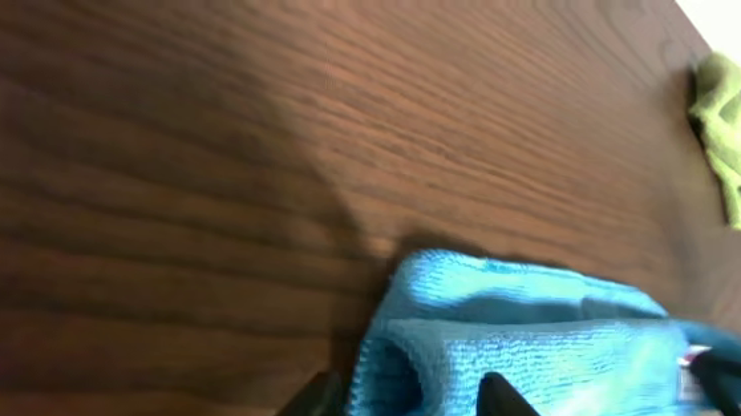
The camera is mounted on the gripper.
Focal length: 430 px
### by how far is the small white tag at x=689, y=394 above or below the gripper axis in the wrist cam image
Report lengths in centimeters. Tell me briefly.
Estimate: 13.6 cm down.

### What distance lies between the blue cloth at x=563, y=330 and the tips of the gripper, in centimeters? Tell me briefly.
roughly 10.0 cm

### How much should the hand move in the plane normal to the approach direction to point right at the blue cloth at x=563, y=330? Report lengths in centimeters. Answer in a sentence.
Move 6.4 cm right and 3.6 cm down.

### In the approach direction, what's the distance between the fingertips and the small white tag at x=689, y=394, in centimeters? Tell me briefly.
Roughly 13.1 cm.

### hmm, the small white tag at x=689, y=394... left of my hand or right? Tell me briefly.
Should be right.

